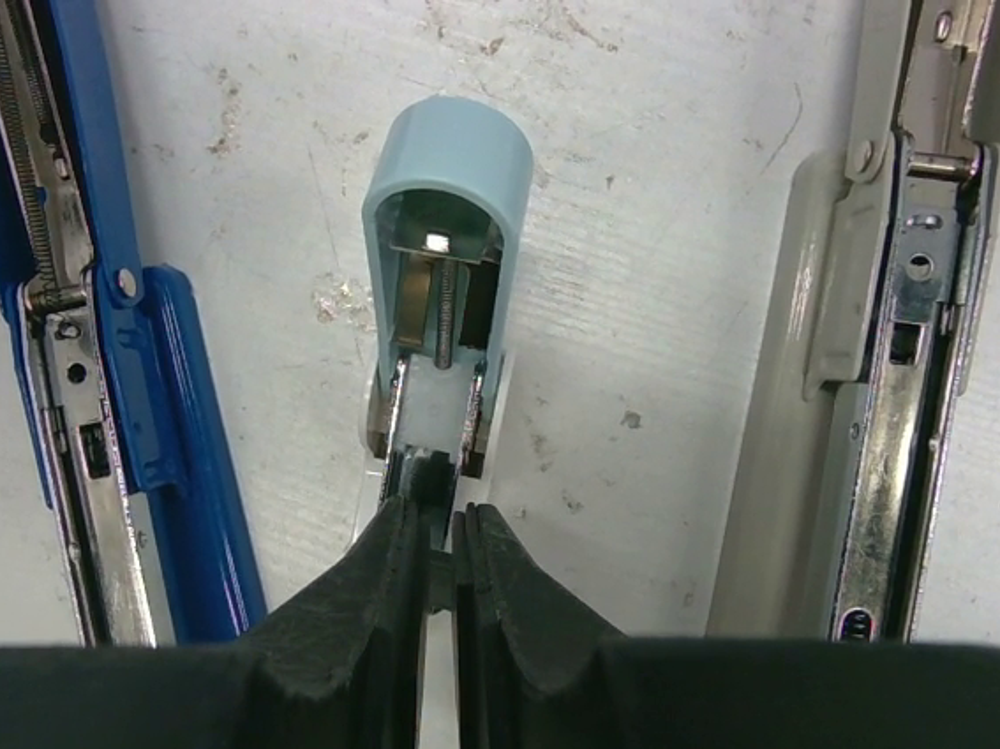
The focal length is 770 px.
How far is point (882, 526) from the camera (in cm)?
13.9
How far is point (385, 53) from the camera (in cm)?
16.6
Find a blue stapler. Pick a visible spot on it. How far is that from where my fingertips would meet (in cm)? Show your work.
Where the fingertips would meet: pixel (439, 515), depth: about 14.9 cm
Blue stapler: pixel (99, 312), depth: about 14.8 cm
Forward = object depth - fingertip depth = 14.8 - 14.9 = -0.1 cm
Right of the fingertips: about -6.6 cm
Down from the fingertips: about -3.9 cm
Straight-line distance = sqrt(forward^2 + right^2 + down^2) = sqrt((-0.1)^2 + (-6.6)^2 + (-3.9)^2) = 7.7 cm
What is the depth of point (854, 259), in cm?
14.1
